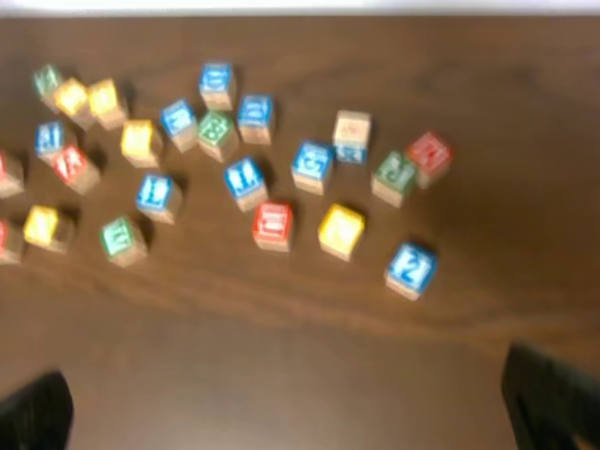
From the camera's view, the space between the green block at (397, 171) and the yellow block at (43, 217) lies on which side of the yellow block at (43, 217), right or left?
Answer: Right.
If a cover slid in from the right edge of the image, would the yellow block at (43, 217) be hidden after or before the green block at (397, 171)?
Answer: After.
